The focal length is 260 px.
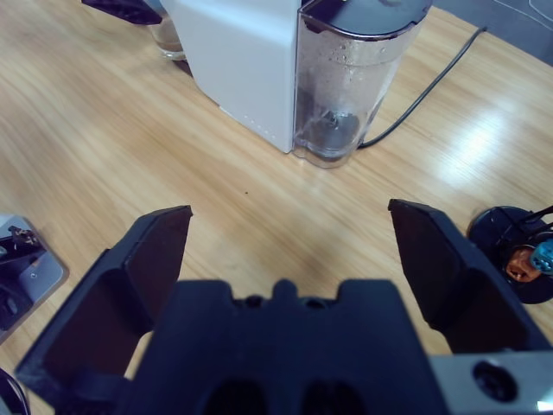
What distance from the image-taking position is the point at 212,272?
278mm

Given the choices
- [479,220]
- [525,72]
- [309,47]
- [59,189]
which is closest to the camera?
[309,47]

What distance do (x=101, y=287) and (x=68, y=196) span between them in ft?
1.069

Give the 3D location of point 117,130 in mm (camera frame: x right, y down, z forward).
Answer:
(-226, -122, 348)

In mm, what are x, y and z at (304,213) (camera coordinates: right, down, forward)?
(25, -9, 304)

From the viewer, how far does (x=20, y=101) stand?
370 mm

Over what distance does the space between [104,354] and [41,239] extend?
320 mm

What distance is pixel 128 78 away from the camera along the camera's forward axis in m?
0.385

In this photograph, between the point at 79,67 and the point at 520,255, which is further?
the point at 79,67

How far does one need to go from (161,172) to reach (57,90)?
236mm

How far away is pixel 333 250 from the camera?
28.7 cm

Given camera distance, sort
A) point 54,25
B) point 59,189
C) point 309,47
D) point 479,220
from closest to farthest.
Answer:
point 309,47 < point 479,220 < point 59,189 < point 54,25

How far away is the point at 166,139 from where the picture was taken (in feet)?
1.124

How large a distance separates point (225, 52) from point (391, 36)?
6.43 inches

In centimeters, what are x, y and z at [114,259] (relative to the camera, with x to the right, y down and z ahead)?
(-4.9, 1.2, 7.5)

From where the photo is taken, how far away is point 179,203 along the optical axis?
0.308 meters

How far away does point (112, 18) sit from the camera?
1.442ft

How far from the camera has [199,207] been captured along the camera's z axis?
1.005ft

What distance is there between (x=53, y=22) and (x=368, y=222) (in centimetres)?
64.9

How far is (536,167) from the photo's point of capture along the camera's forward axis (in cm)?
32.8

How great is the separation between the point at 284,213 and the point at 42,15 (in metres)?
0.608

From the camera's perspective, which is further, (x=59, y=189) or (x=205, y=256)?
(x=59, y=189)
